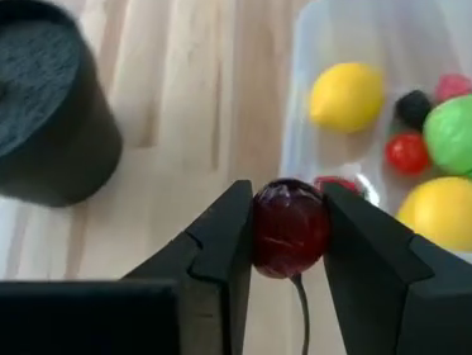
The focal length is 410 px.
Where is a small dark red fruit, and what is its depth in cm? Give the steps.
Location: (291, 211)
Edges: (291, 179), (291, 277)
Apparent size = 277 - 179 = 98 px
Real size ≈ 2.3 cm
Distance from the camera = focal length · real size / apparent size = 410 · 2.3 / 98 = 9.6 cm
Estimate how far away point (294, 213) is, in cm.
9.2
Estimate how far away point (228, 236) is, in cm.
7.3
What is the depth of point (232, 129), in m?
0.288
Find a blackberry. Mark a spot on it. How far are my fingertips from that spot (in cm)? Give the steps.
Where the fingertips would meet: pixel (294, 202), depth ≈ 11.0 cm
Blackberry: pixel (411, 108), depth ≈ 25.5 cm
Ahead = object depth - fingertip depth = 25.5 - 11.0 = 14.5 cm
Right of the fingertips ≈ 8.7 cm
Down from the fingertips ≈ -3.3 cm
Straight-line distance = √(ahead² + right² + down²) = √(14.5² + 8.7² + (-3.3)²) = 17.2 cm
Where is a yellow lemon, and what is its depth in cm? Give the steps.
Location: (347, 96)
Edges: (310, 97), (384, 97)
Apparent size = 384 - 310 = 74 px
Real size ≈ 4.6 cm
Distance from the camera = focal length · real size / apparent size = 410 · 4.6 / 74 = 25.5 cm
